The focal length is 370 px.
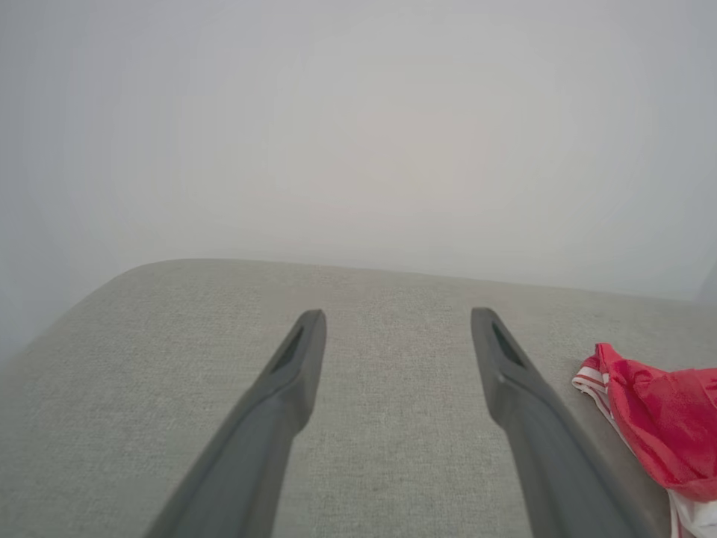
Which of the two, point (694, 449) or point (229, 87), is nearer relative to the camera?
point (694, 449)

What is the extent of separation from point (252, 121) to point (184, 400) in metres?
0.441

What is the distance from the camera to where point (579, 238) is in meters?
0.640

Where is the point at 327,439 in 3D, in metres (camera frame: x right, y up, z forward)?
(-0.019, -0.109, 0.241)

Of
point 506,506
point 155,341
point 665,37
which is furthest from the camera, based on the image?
point 665,37

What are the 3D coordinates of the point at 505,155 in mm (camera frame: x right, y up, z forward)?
(240, 188, 572)

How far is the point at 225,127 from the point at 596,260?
700 mm

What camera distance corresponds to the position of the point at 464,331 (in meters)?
0.323

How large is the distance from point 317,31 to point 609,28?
0.419m

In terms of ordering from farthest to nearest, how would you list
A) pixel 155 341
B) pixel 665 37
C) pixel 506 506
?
pixel 665 37 > pixel 155 341 > pixel 506 506

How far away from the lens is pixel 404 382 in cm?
27.7

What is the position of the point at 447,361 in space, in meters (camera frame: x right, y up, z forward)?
(0.072, -0.075, 0.292)

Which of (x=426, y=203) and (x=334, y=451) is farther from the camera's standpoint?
(x=426, y=203)

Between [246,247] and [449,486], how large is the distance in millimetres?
552

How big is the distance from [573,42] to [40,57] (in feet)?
2.494

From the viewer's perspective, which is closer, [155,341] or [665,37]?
[155,341]

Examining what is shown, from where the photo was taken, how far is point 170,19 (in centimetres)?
51.0

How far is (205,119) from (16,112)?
0.922 feet

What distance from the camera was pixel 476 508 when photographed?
0.666 ft

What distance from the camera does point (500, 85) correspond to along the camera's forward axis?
20.53 inches

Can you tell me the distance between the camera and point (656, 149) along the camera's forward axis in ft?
1.827

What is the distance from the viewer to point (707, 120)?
20.82 inches

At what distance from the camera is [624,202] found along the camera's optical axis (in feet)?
1.979
